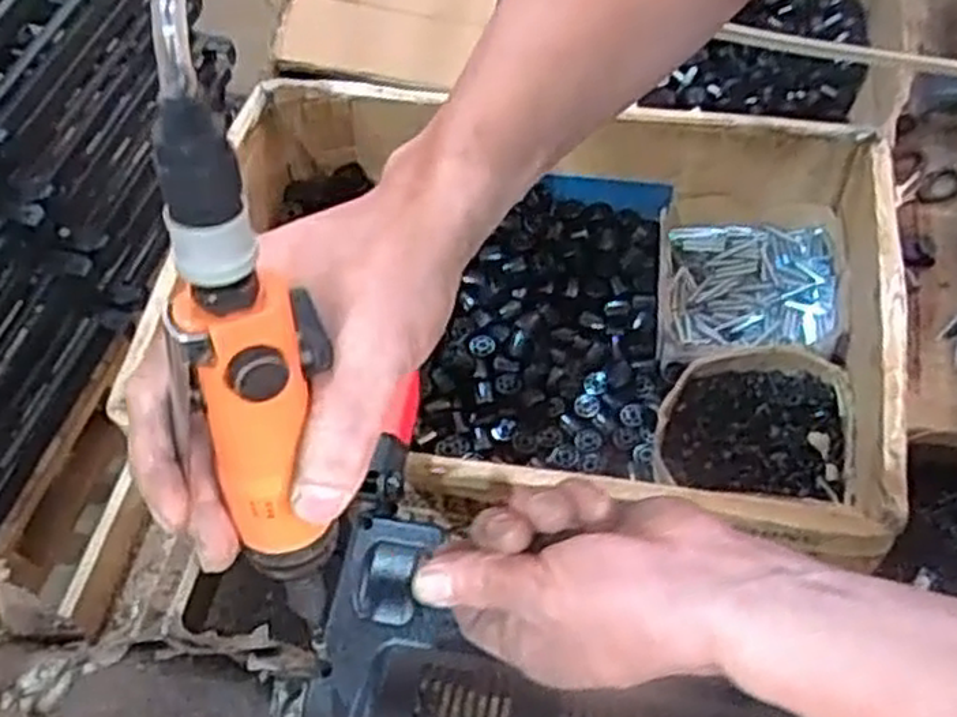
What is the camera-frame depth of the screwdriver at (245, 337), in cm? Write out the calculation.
Opposite edges: (217, 116), (248, 555)
Actual size parallel to the image plane ≈ 15.1 cm
Size in pixels = sqrt((248 - 217)^2 + (555 - 116)^2) = 440 px
Focal length ≈ 960 px
Distance from the camera = focal length * actual size / size in pixels = 960 * 15.1 / 440 = 32.9 cm
